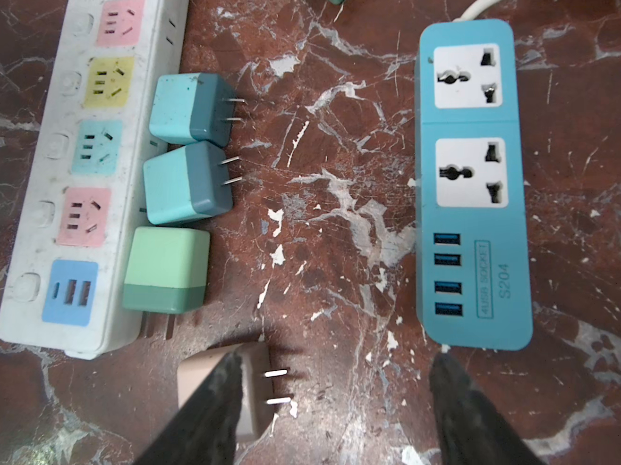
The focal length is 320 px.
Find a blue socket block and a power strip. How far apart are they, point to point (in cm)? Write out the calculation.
Blue socket block: pixel (191, 105), depth ≈ 20.4 cm
Power strip: pixel (474, 310), depth ≈ 15.2 cm
Difference in the image plane ≈ 18.9 cm
Depth difference = 20.4 - 15.2 = 5.2 cm
Straight-line distance = √(difference in the image plane² + depth difference²) = √(18.9² + 5.2²) = 19.6 cm
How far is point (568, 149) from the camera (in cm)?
18.6
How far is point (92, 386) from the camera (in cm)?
21.1
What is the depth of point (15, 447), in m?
0.212
